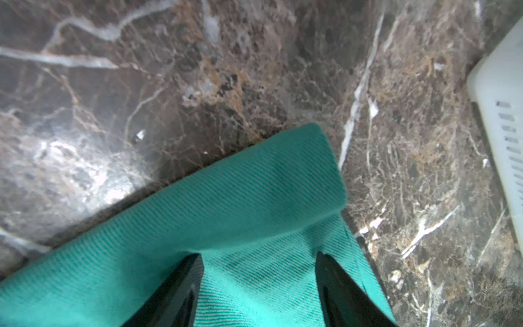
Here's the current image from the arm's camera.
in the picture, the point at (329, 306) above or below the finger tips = Below
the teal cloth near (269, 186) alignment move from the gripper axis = Right 0.6 cm; up 3.8 cm
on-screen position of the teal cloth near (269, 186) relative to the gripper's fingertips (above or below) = Above
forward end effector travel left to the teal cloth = 1.0 cm
